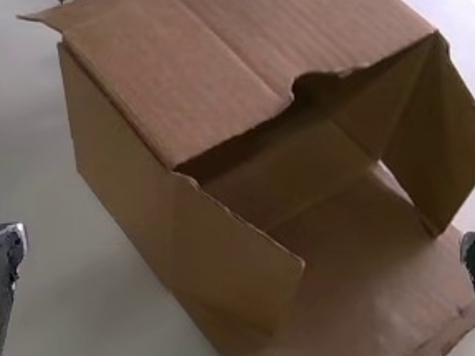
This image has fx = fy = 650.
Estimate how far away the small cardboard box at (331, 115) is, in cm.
19.7
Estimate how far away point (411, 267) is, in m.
0.215
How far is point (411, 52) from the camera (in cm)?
19.7
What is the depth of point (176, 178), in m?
0.163
